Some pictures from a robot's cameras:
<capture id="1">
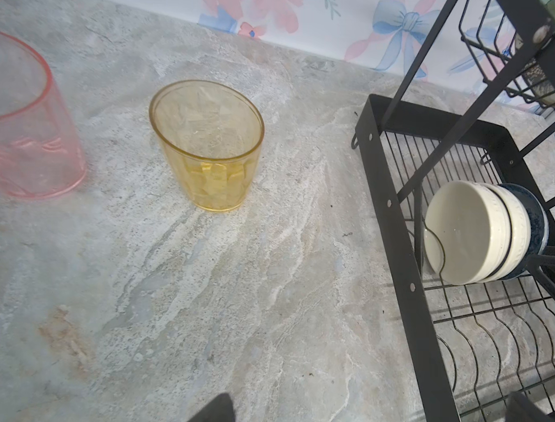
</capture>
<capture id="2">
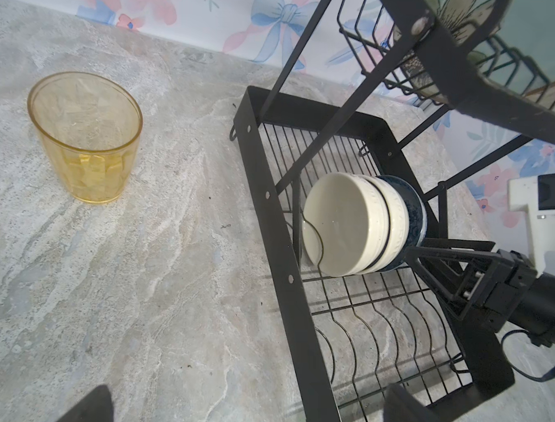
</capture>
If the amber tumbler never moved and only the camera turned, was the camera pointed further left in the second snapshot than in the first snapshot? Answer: No.
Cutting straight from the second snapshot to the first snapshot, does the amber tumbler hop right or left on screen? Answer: Right.
